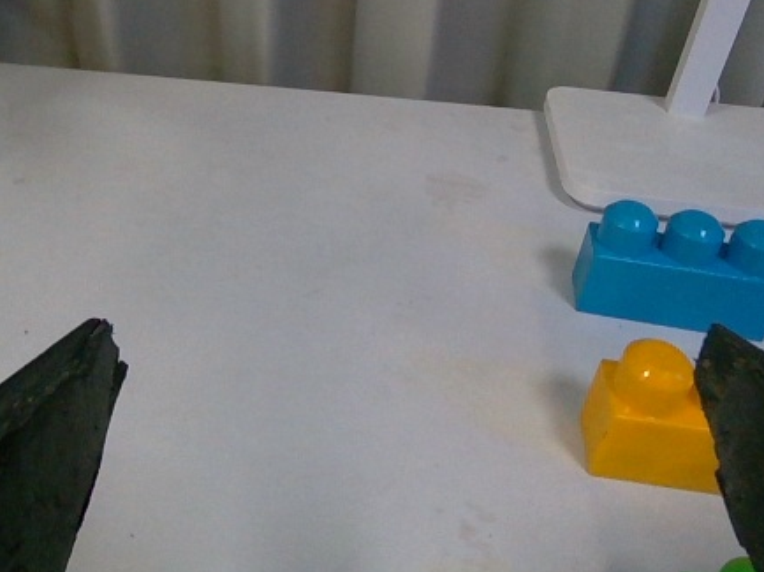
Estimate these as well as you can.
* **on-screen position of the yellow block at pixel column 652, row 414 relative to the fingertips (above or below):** below
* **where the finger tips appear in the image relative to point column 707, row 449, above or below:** above
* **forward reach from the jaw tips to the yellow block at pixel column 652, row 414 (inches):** 5
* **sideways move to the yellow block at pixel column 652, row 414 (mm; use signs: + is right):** +113
